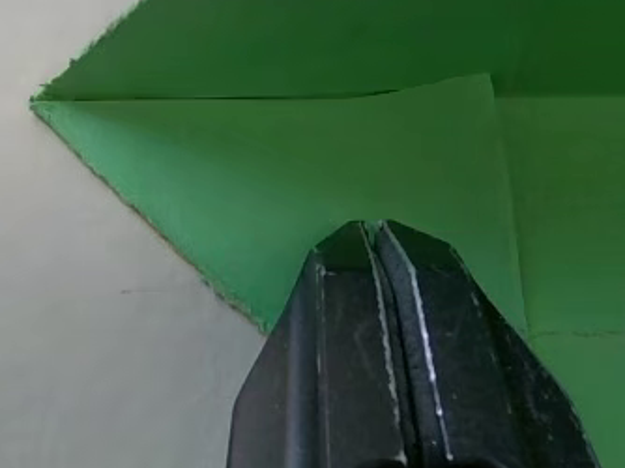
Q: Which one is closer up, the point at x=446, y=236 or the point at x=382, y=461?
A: It's the point at x=382, y=461.
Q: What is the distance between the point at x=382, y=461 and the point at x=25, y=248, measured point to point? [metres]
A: The distance is about 0.063 m.
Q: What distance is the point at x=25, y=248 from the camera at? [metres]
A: About 0.099 m from the camera.
